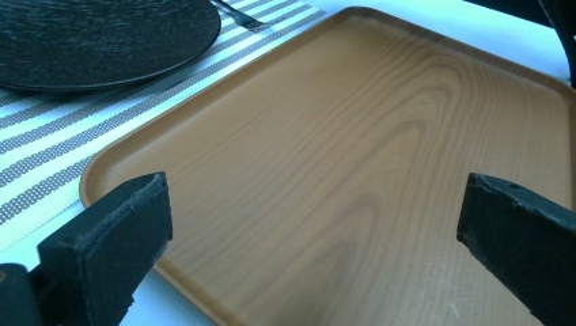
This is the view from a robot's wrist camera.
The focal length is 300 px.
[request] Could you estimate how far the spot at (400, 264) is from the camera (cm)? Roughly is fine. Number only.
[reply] 16
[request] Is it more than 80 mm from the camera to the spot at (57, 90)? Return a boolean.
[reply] true
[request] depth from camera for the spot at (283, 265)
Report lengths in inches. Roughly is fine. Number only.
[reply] 6
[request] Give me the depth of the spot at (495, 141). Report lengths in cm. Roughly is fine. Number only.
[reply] 24
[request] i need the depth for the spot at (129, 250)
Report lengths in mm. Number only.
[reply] 68
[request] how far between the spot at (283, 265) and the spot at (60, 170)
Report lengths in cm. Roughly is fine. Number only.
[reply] 14
